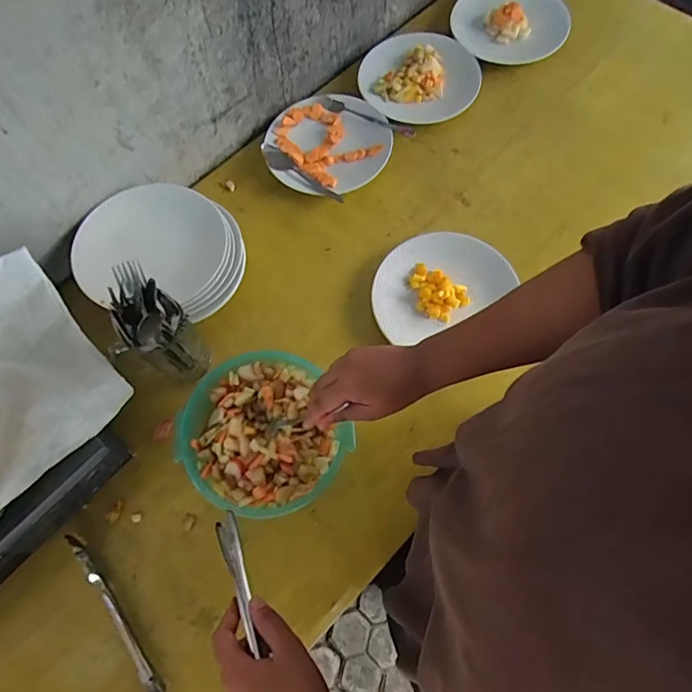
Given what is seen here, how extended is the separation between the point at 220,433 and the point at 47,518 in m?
0.21

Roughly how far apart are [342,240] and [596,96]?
19.75 inches

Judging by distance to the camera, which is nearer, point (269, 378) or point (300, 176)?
point (269, 378)

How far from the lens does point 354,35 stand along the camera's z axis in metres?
0.82

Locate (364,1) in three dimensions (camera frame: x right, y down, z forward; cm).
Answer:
(3.0, -56.1, 78.5)

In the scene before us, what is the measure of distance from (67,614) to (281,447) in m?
0.33

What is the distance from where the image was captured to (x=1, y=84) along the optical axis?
1.619 feet

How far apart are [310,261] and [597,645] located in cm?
62.1

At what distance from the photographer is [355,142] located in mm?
777

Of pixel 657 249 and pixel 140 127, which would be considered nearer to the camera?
pixel 657 249

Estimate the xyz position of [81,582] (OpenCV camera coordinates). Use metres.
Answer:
(-0.324, 0.289, 0.590)

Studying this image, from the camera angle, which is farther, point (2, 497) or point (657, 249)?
point (2, 497)

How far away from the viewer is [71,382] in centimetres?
53.6

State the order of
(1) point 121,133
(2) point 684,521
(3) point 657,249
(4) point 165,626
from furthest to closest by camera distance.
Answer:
(1) point 121,133
(4) point 165,626
(3) point 657,249
(2) point 684,521

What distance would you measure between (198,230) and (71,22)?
26.3cm

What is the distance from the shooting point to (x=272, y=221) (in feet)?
2.45

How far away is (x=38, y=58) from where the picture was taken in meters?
0.50

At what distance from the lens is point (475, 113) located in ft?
2.62

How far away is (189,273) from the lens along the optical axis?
0.69 meters

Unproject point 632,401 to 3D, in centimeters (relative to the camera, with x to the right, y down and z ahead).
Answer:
(12.4, 2.4, 20.8)

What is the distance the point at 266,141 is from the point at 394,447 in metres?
0.52

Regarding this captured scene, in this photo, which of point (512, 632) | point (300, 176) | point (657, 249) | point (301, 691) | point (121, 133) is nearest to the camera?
point (512, 632)

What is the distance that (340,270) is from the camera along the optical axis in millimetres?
720
